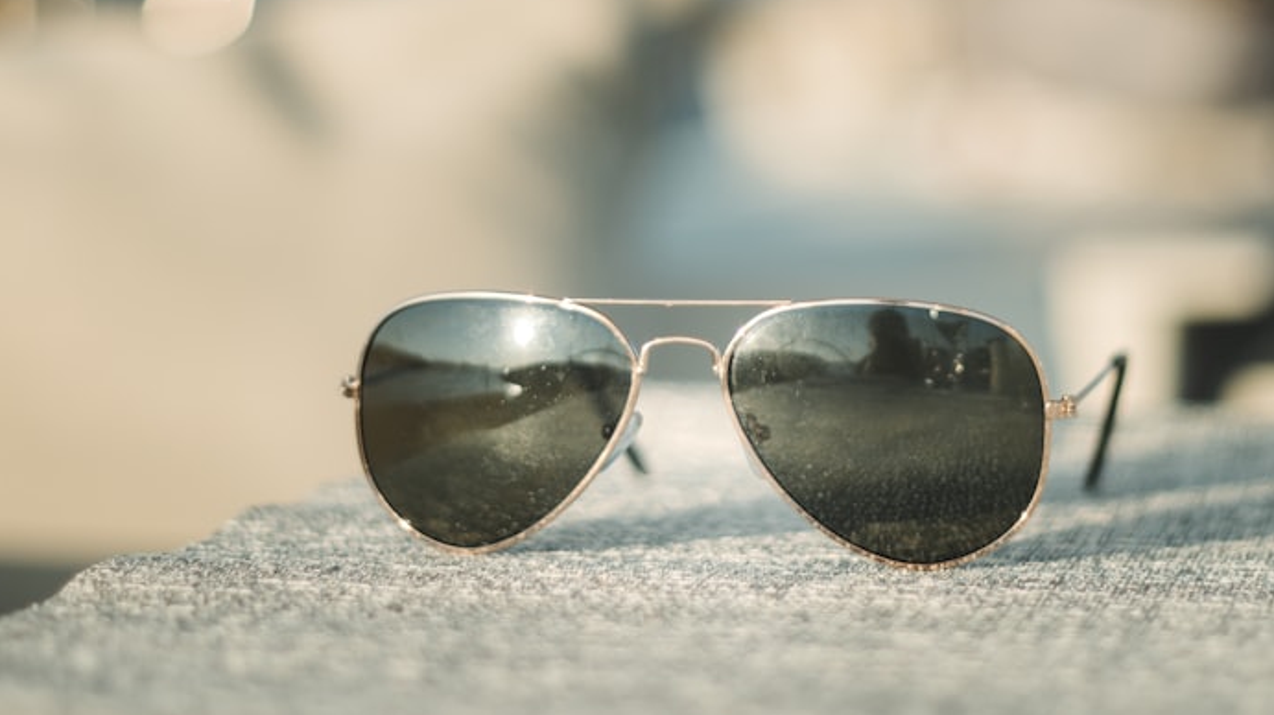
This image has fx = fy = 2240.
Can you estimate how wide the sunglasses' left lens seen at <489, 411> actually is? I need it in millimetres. 54
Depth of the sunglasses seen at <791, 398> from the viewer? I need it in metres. 0.426
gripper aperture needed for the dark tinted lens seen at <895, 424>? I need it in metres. 0.062
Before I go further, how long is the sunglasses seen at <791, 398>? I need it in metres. 0.144
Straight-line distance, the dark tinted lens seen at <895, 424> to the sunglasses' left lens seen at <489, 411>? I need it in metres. 0.077
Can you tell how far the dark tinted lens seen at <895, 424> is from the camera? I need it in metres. 0.419
